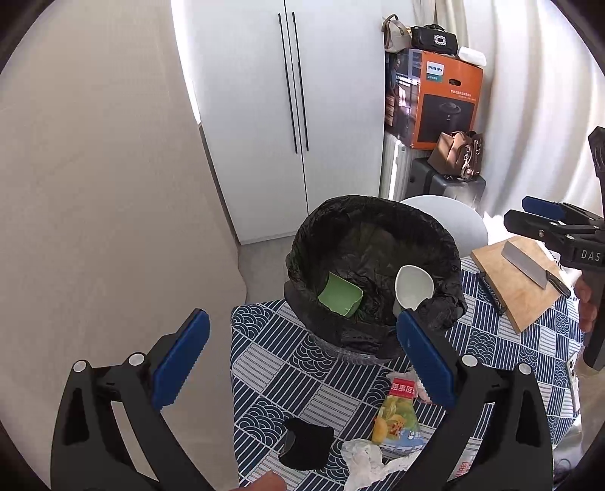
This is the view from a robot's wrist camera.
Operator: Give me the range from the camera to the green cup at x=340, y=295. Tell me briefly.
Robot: Roughly 41.0 cm.
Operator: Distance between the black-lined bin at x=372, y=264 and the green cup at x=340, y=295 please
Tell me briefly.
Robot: Roughly 10.4 cm.
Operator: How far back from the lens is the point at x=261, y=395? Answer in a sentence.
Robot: Its depth is about 33.1 cm.
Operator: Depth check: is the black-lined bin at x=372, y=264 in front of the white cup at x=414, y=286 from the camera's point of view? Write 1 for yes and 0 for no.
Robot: 0
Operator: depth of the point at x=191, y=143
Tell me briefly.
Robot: Looks like 87.1 cm.
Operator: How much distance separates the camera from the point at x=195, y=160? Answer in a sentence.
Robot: It's 91.4 cm away.
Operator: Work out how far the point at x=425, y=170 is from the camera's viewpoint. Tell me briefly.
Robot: Roughly 100.7 cm.
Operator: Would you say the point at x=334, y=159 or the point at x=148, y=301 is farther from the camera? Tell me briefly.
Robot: Probably the point at x=334, y=159.
